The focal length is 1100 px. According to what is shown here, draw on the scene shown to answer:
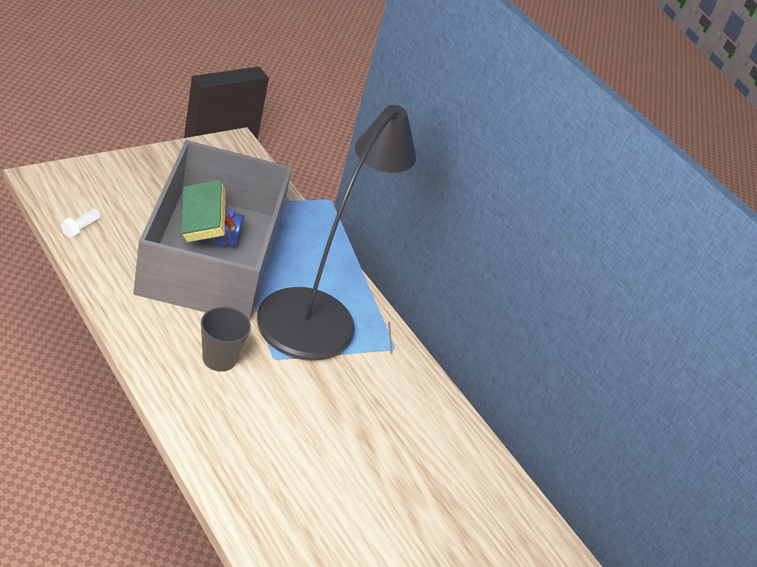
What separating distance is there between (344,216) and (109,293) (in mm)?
866

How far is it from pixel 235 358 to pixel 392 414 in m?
0.269

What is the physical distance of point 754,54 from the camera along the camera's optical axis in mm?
4607

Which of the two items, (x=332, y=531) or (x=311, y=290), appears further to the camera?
(x=311, y=290)

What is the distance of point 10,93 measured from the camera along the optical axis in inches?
139.96

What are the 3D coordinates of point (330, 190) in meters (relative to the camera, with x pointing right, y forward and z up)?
(-0.157, 3.557, 0.303)

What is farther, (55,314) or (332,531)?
(55,314)

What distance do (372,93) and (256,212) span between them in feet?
1.552

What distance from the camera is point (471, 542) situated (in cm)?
163.4

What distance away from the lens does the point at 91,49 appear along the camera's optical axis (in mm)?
3840

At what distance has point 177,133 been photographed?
3595 millimetres

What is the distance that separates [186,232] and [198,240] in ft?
0.317

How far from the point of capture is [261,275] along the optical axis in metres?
1.871

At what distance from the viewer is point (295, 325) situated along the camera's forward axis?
1858 millimetres

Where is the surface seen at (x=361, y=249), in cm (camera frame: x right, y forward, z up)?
(-3.9, 257.4, 7.9)

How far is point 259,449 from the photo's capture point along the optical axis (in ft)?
5.484
